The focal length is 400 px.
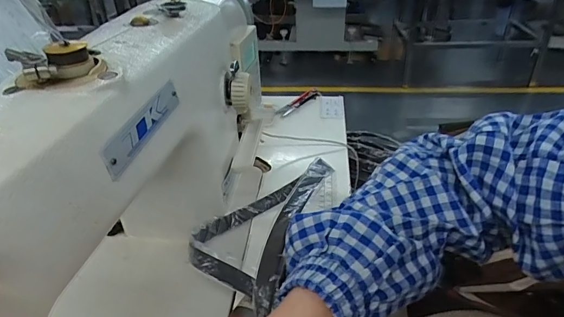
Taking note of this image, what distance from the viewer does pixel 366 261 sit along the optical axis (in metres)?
0.220

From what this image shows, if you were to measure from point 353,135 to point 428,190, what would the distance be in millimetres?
673

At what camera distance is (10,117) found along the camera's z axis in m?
0.196

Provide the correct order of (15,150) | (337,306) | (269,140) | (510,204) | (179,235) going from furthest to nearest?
(269,140), (179,235), (510,204), (337,306), (15,150)

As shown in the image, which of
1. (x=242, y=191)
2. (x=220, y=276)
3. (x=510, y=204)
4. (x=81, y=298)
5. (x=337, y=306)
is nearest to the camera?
(x=337, y=306)

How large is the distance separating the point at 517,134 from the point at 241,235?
278 mm

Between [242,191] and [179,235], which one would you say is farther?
[242,191]

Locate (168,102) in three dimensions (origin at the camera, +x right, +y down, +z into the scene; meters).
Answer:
(-0.085, -0.042, 0.295)

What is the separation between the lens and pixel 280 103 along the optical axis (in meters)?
0.718

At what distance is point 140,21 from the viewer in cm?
34.6

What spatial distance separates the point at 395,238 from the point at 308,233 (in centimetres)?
5.2

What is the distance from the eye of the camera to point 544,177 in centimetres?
24.6

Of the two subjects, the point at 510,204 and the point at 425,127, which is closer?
the point at 510,204

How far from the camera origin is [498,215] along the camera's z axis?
276 millimetres

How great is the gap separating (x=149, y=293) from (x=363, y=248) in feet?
0.786

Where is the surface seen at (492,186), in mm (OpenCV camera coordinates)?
(142, 19, 267)

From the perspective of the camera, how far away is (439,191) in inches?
10.32

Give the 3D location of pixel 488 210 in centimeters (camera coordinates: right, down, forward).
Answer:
(14.0, 3.5, 26.7)

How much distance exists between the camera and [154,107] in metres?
0.278

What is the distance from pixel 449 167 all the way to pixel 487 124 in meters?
0.039

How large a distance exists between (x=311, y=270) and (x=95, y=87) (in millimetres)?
162

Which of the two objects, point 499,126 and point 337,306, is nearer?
point 337,306

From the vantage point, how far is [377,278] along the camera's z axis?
221mm
